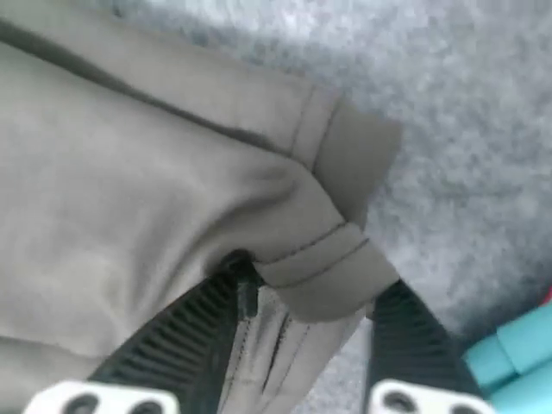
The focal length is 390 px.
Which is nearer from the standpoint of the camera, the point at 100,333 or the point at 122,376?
the point at 122,376

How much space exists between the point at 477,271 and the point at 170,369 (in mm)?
118

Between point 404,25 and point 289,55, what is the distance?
0.108 ft

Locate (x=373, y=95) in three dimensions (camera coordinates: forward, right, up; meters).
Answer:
(0.119, 0.031, 0.033)

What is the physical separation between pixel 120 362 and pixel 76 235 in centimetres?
7.4

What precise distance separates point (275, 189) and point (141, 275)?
0.206ft

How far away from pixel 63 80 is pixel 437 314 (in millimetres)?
161

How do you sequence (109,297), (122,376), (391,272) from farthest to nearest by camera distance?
1. (109,297)
2. (391,272)
3. (122,376)

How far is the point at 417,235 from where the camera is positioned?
14.2cm

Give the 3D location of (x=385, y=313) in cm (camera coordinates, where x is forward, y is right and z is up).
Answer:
(10.2, 2.9, -2.8)

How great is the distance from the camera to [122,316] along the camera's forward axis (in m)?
0.153

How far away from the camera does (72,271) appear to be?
149 millimetres

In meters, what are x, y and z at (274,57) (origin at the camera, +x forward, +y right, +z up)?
(0.117, 0.000, 0.044)

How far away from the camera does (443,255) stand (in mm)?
145

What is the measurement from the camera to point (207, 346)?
0.094m

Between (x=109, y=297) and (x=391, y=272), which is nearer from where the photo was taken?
(x=391, y=272)

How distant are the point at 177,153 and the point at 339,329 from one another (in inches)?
3.49

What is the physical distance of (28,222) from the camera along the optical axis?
143mm

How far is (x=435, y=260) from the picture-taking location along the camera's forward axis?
0.146m

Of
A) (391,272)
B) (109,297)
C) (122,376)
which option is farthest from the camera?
(109,297)

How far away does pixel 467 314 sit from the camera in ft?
0.519

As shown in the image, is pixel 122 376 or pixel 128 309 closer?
pixel 122 376

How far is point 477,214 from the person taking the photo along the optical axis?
136mm
